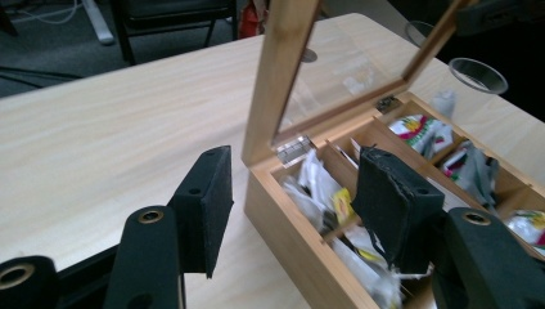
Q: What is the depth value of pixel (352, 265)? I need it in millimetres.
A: 194mm.
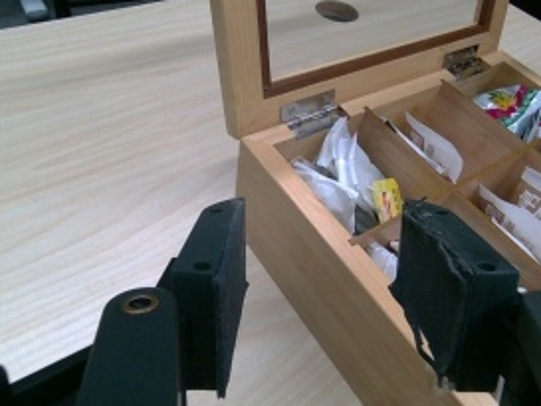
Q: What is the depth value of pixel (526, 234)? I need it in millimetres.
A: 220mm.
